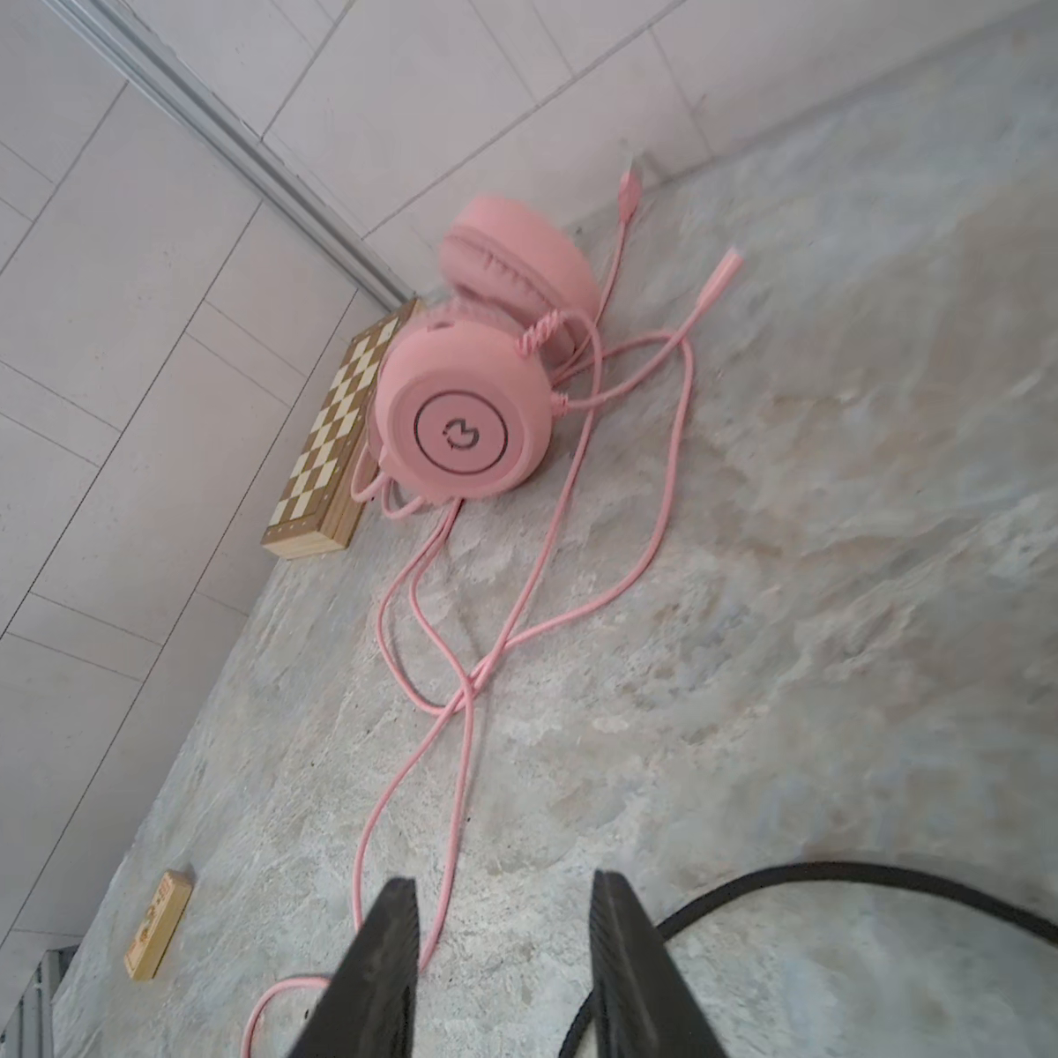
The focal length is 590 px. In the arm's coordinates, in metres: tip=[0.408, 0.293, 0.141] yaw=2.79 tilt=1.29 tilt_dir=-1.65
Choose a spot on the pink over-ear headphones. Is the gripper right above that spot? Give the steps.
Pink over-ear headphones: at (465, 430)
Going straight down, the gripper lands at: (800, 995)
Gap right in the image ≈ -0.078 m
Gap up in the image ≈ 0.245 m
Image right, in the arm's axes = (cos(yaw), sin(yaw)) = (cos(2.79), sin(2.79)) = (-0.939, 0.344)
Image up, in the arm's axes = (-sin(yaw), cos(yaw)) = (-0.344, -0.939)
Move = gap right × image right + gap up × image up = -0.078 × (-0.939, 0.344) + 0.245 × (-0.344, -0.939) = (-0.011, -0.257) m
Goal = tip + move = (0.408, 0.293) + (-0.011, -0.257) = (0.397, 0.036) m
Length of the move = √((-0.011)² + (-0.257)²) = 0.257 m
Lined up (within 0.02 m)? 0.257 ≥ 0.02, so no
